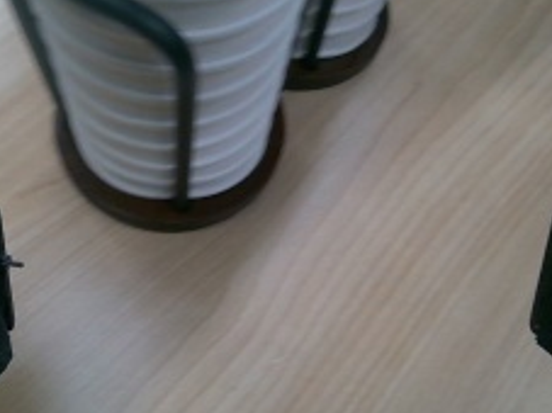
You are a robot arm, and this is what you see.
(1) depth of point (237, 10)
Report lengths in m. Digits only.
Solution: 0.133
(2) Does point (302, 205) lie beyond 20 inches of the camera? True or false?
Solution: False
